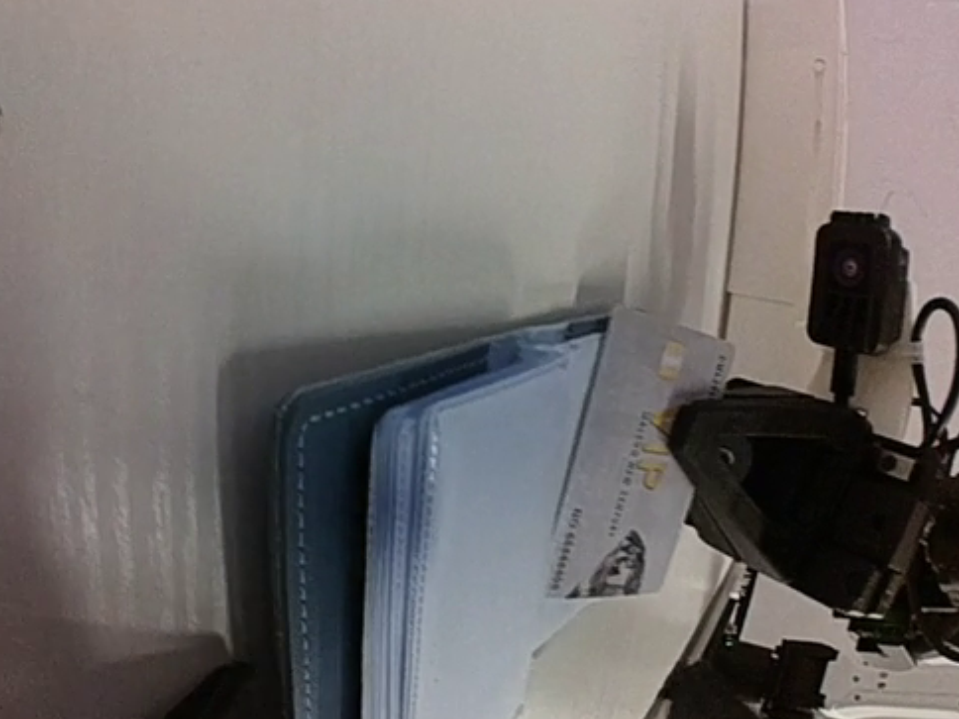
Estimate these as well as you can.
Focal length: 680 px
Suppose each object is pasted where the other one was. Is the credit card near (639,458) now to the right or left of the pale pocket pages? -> left
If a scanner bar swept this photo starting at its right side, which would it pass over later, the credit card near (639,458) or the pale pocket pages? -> the pale pocket pages
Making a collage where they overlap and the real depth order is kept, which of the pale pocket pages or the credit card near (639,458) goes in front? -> the pale pocket pages
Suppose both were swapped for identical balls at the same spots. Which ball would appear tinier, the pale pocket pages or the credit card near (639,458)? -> the credit card
